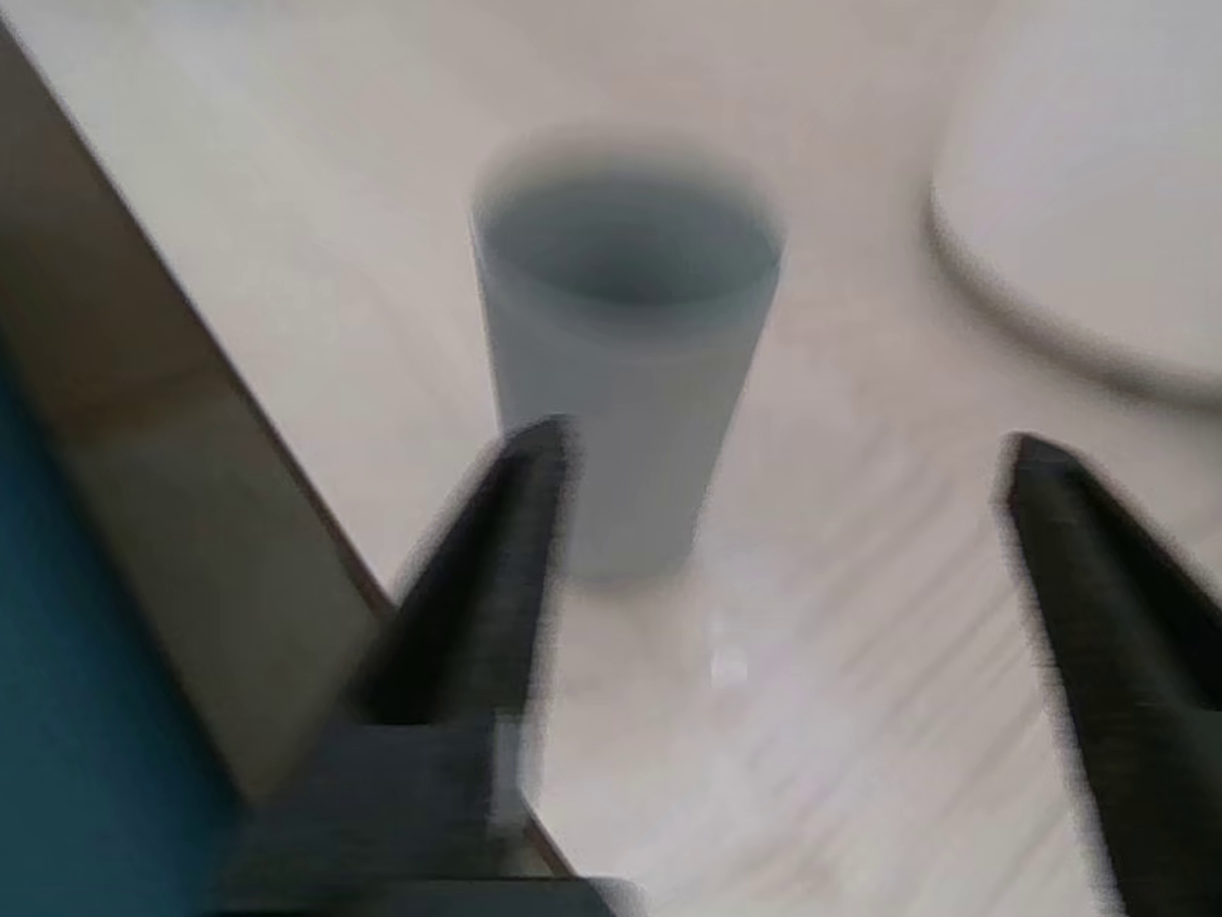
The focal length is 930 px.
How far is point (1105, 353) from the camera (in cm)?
37.5
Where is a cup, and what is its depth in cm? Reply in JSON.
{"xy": [628, 346], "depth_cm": 20.5}
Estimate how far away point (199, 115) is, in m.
0.428
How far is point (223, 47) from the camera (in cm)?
47.2
